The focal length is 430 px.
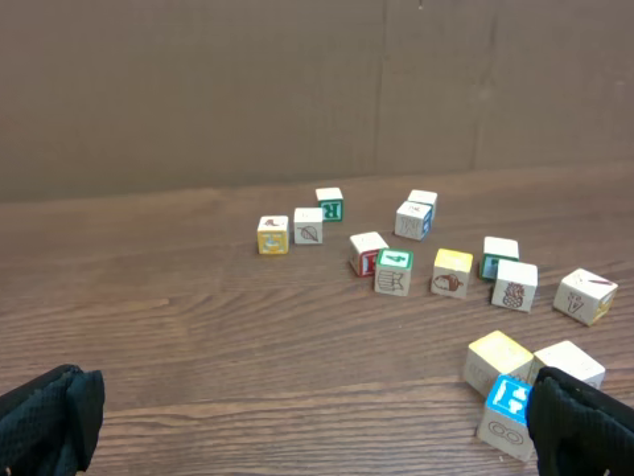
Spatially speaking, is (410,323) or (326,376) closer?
(326,376)

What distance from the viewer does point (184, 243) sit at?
0.477m

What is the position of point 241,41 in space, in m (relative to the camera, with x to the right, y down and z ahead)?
(-0.097, -0.249, 0.540)

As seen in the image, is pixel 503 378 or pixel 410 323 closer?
pixel 503 378

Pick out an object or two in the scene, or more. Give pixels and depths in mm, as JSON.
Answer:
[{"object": "brown cardboard wall", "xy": [297, 91], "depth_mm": 576}, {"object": "blue cube", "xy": [513, 396], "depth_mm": 257}]

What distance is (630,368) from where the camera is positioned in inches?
12.35

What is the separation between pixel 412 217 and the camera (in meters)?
0.462

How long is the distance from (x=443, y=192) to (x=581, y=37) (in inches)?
10.71

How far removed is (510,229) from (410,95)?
22.8 cm

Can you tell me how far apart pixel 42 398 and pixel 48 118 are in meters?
0.624

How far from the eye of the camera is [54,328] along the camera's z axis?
0.356 meters

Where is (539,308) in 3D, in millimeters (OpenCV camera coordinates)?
(189, 60, 371)

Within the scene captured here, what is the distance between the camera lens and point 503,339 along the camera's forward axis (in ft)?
0.974

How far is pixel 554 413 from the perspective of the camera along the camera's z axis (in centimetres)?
8.6

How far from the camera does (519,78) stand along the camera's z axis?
23.38 inches

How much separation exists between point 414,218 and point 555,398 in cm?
38.4

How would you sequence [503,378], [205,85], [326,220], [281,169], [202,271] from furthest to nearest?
[281,169], [205,85], [326,220], [202,271], [503,378]

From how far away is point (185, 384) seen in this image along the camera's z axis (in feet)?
0.997
